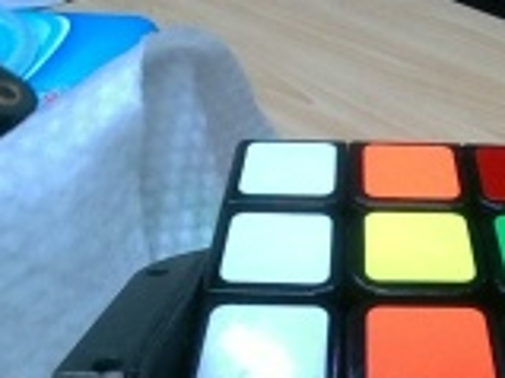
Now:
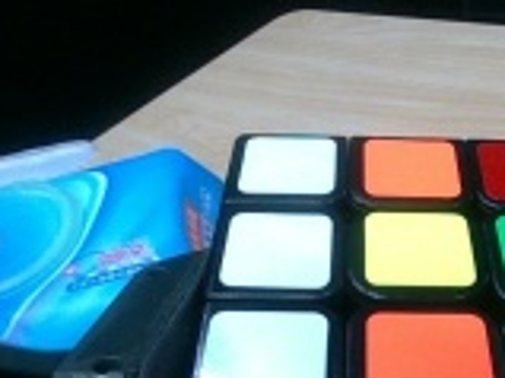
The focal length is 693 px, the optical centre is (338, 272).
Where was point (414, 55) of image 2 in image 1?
[402, 17]
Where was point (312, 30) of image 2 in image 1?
out of view
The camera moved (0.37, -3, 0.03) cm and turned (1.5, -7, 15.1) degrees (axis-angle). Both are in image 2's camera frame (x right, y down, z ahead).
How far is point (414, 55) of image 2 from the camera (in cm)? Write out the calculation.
In image 1: (402, 17)
Lens distortion: small
With the camera's turn undone = (402, 17) rotated by (-1.5, 7, -15.1) degrees = (420, 15)
Disparity in y = 15 - 55 = -40 px
Pixels from centre = 15 - 272 = -257 px
Depth = (focal length · move down - pixels from centre · move ahead) / disparity = (693 · (-3) - (-257) · 0.03) / (-40) = (-2079 - (-7.71)) / (-40) = -2071.29 / (-40) = 51.8 cm
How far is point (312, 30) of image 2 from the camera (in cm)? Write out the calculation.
In image 1: out of view, so can't triangulate
Estimated depth ≈ 60.0 cm
